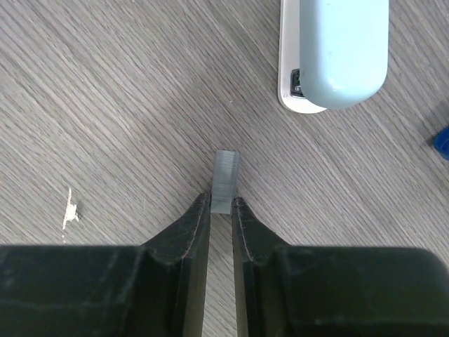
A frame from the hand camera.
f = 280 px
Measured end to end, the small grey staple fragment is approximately 0.034 m.
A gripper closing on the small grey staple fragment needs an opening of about 0.013 m.
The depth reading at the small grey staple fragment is 0.147 m.
